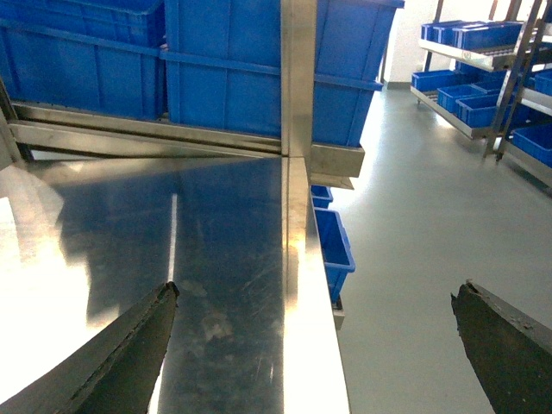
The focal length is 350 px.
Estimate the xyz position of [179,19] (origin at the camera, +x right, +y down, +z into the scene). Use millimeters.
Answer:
(-205, -393, 691)

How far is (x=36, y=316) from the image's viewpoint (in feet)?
1.192

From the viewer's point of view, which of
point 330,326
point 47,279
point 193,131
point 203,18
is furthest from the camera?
point 193,131

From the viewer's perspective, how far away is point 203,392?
0.960 feet

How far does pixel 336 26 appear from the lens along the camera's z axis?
69.0cm

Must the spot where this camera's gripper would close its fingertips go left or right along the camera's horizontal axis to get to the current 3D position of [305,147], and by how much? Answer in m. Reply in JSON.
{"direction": "right", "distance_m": 0.042}

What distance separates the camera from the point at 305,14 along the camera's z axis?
23.96 inches

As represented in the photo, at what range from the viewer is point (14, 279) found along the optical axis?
0.411m

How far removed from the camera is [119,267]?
0.434m

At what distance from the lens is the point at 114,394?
0.075m

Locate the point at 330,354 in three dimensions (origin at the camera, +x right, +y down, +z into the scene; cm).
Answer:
(4.6, 13.2, 32.6)

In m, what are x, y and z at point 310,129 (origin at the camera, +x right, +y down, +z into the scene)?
(0.058, -0.177, 0.719)

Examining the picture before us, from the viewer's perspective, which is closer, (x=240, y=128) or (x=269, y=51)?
(x=269, y=51)

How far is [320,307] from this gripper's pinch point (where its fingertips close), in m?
0.290

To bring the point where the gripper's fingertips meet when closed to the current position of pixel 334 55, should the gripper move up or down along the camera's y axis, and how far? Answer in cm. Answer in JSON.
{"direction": "up", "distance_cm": 35.7}

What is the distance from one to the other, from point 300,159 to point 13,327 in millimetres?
554

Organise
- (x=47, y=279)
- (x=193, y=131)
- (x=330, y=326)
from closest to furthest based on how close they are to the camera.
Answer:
(x=330, y=326) < (x=47, y=279) < (x=193, y=131)

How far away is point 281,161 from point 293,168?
4.4 cm

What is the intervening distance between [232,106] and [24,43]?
0.475 metres

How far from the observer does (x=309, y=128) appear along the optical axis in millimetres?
718

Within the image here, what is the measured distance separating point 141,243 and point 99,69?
1.747 feet

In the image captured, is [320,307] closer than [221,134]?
Yes

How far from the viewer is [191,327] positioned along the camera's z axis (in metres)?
0.353

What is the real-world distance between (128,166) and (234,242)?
36.4cm

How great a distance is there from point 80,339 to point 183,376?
117mm

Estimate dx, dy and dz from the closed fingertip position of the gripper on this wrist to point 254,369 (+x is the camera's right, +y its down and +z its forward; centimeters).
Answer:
(-3.3, 11.7, 21.1)

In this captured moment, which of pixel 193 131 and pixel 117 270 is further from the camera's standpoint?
pixel 193 131
